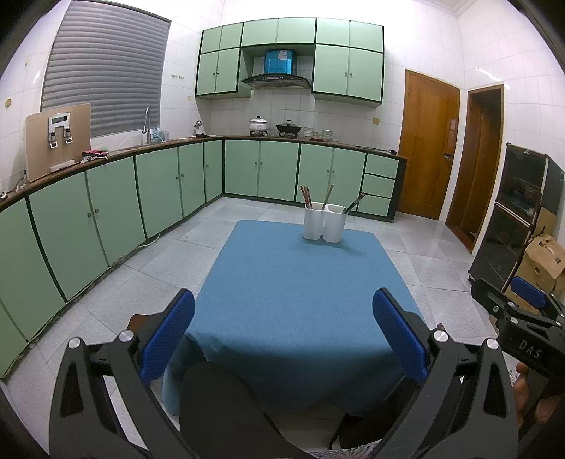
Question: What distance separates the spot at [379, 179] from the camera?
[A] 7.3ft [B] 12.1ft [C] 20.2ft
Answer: A

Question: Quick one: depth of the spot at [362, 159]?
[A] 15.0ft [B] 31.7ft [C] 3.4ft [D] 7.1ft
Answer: D

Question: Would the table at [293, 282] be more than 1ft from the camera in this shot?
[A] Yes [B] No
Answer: A

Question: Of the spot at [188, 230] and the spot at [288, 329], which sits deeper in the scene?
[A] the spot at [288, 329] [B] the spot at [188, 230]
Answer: B

